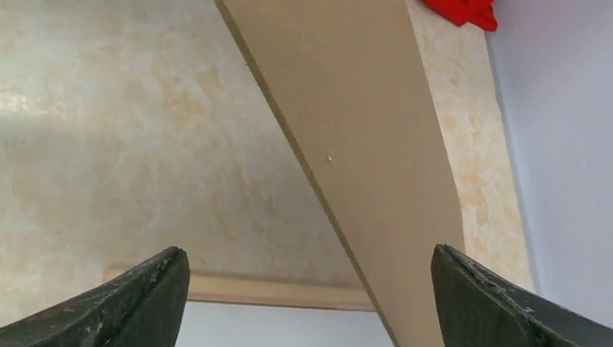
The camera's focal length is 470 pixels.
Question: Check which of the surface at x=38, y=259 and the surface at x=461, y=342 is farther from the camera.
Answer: The surface at x=38, y=259

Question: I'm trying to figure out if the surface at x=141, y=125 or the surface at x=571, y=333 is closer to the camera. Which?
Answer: The surface at x=571, y=333

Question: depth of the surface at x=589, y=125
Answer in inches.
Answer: Around 25 inches

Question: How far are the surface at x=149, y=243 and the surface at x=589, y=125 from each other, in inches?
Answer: Around 23 inches

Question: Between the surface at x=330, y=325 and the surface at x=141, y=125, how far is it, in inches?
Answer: Around 11 inches

